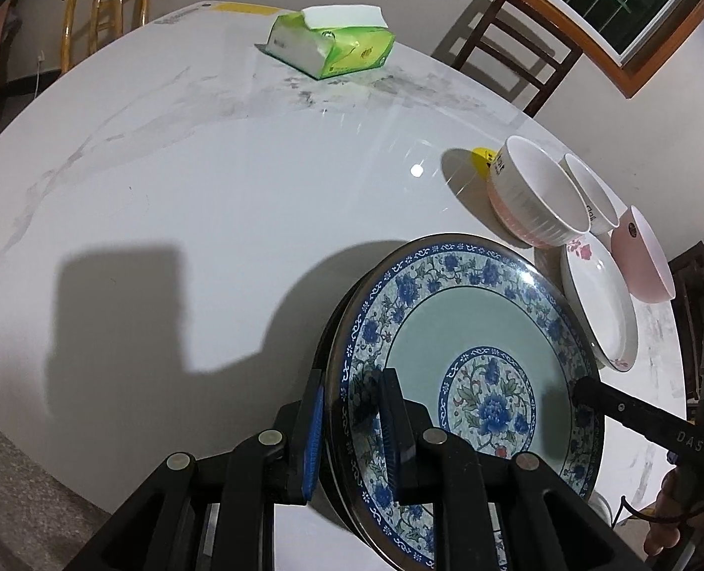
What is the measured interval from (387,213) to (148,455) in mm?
216

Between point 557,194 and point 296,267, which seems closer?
point 296,267

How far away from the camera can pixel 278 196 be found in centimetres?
19.7

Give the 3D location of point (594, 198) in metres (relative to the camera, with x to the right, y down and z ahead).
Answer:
(0.339, -0.127, 0.319)

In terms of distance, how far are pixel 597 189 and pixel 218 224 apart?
0.459 m

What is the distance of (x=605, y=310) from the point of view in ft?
0.916

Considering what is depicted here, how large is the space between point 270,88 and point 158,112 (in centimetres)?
11.1

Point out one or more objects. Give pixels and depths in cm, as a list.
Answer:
- green tissue pack (332, 44): 24.7 cm
- rose plate (601, 306): 27.9 cm
- blue floral plate (476, 360): 15.3 cm
- table (167, 171): 17.9 cm

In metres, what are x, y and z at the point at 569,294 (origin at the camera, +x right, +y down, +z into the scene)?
(0.198, 0.006, 0.230)

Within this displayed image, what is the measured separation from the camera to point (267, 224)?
0.185 meters

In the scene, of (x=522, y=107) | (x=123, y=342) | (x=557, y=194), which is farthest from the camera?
(x=522, y=107)

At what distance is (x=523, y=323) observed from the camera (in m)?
0.175

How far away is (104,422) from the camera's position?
0.107 m

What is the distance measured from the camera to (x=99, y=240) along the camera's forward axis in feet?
0.472

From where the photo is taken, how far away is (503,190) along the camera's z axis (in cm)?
22.7

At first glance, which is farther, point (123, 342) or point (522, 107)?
point (522, 107)

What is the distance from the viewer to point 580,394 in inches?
5.99

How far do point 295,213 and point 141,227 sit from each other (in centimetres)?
10.2
